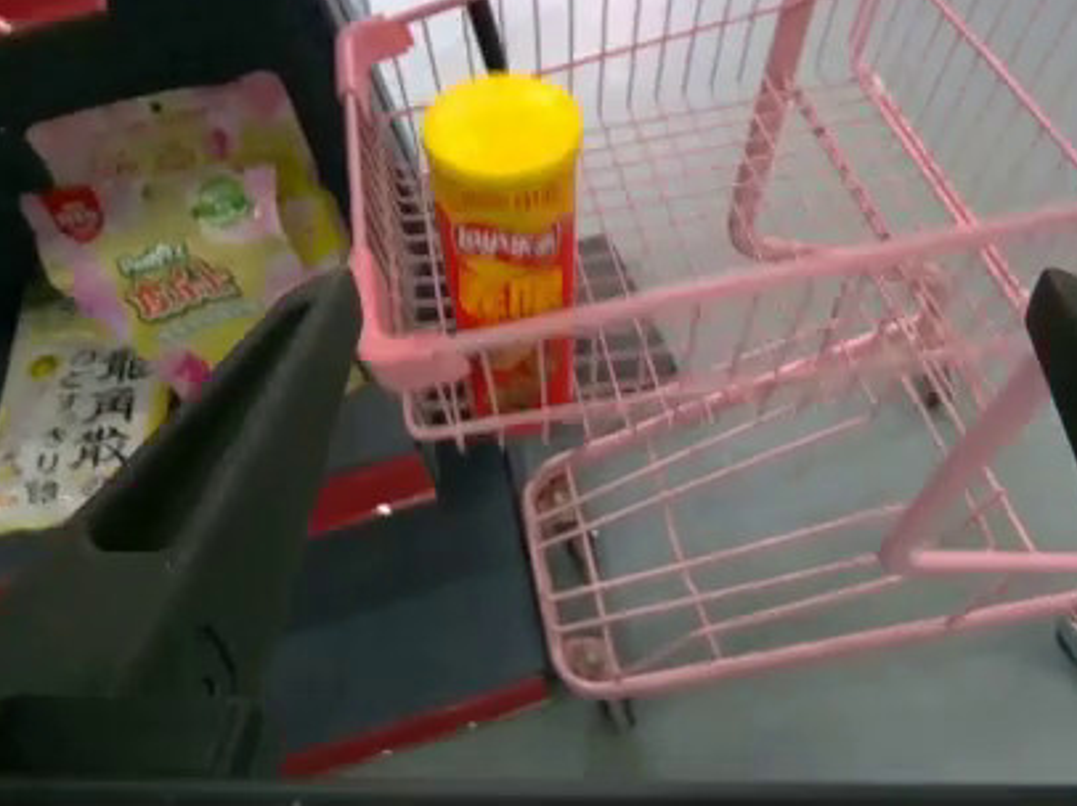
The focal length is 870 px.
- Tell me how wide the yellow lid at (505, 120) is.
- 6.6 centimetres
